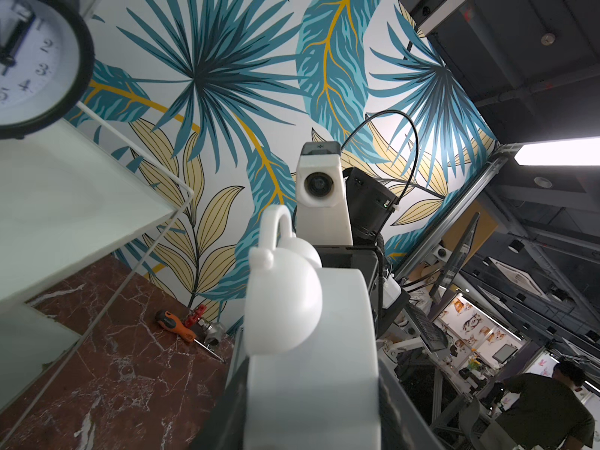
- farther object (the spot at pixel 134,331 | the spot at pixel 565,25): spot at pixel 565,25
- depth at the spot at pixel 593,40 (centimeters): 203.5
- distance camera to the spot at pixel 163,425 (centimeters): 44.0
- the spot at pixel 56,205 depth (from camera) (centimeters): 15.4
